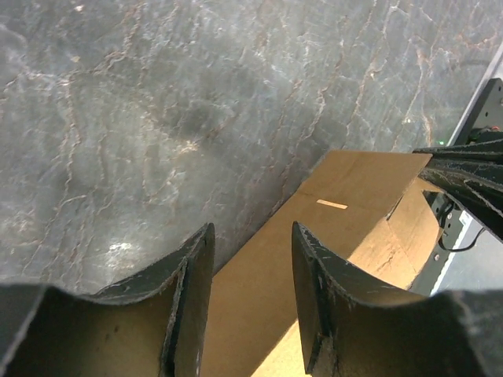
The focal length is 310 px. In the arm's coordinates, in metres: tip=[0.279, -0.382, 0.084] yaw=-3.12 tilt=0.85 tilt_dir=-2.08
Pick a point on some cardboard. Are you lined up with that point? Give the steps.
Cardboard: pixel (346, 197)
Where the gripper would land if lowered vertically: (199, 202)
Gap right in the picture ~ 0.081 m
Gap up in the picture ~ 0.005 m
Picture right, in the arm's axes = (cos(yaw), sin(yaw)) = (cos(-3.12), sin(-3.12)) = (-1.000, -0.022)
Picture up, in the arm's axes = (-sin(yaw), cos(yaw)) = (0.022, -1.000)
Move = gap right * picture right + gap up * picture up = 0.081 * (-1.000, -0.022) + 0.005 * (0.022, -1.000) = (-0.081, -0.007) m
Goal = tip + move = (0.279, -0.382) + (-0.081, -0.007) = (0.198, -0.389) m
Length of the move = sqrt((-0.081)**2 + (-0.007)**2) = 0.081 m
Lined up (within 0.02 m)? 0.081 >= 0.02, so no
